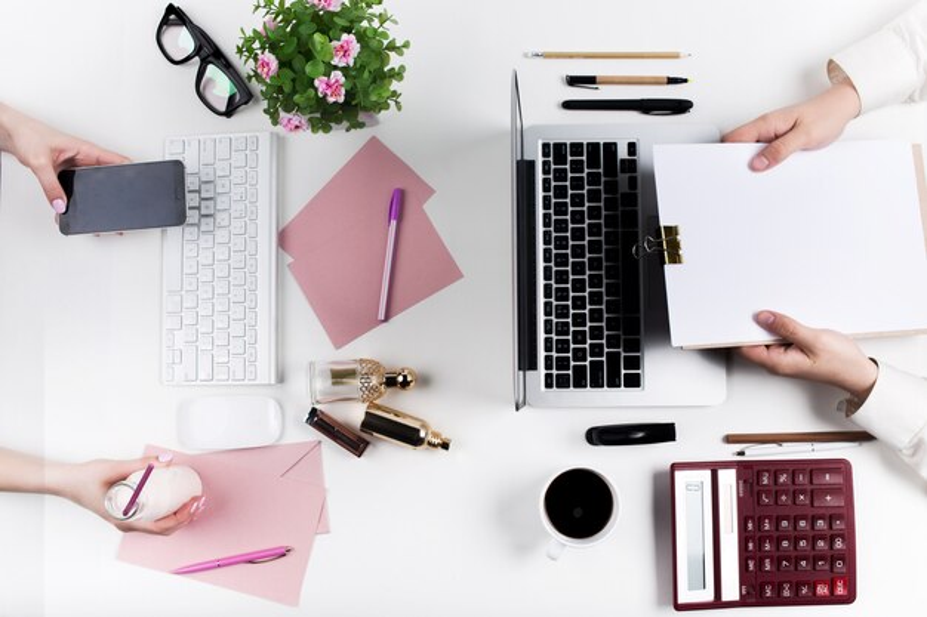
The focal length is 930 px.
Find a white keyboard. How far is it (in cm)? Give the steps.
Position in the image: (221, 264)
Opposite edges: (215, 382), (230, 136)
Size in the image = √((230 − 215)² + (382 − 136)²) = 246 px
Physical size ≈ 27.4 cm
Depth = focal length × physical size / size in the image = 930 × 27.4 / 246 = 103.6 cm
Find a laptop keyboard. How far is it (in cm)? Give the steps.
Position in the image: (591, 265)
Opposite edges: (588, 144), (594, 389)
Size in the image = √((594 − 588)² + (389 − 144)²) = 245 px
Physical size ≈ 26.0 cm
Depth = focal length × physical size / size in the image = 930 × 26.0 / 245 = 98.7 cm
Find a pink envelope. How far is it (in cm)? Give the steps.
Position in the image: (245, 520)
Opposite edges: (120, 560), (322, 483)
Size in the image = √((322 − 120)² + (560 − 483)²) = 216 px
Physical size ≈ 23.8 cm
Depth = focal length × physical size / size in the image = 930 × 23.8 / 216 = 102.5 cm
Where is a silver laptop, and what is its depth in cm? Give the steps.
Position in the image: (597, 271)
Opposite edges: (514, 73), (621, 404)
Size in the image = √((621 − 514)² + (404 − 73)²) = 348 px
Physical size ≈ 36.9 cm
Depth = focal length × physical size / size in the image = 930 × 36.9 / 348 = 98.6 cm
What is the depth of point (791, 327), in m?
0.925
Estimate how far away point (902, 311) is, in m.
0.950
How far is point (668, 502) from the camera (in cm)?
100.9
